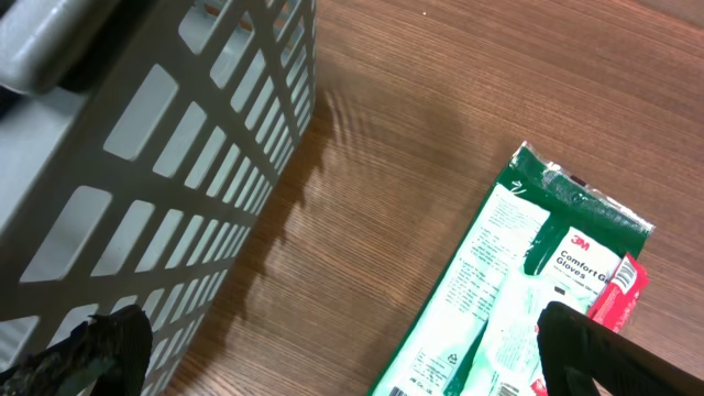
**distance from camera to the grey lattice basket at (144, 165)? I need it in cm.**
11.8 centimeters.

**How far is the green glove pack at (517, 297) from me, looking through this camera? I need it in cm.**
27.7 centimeters.

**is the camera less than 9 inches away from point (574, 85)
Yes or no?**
No.

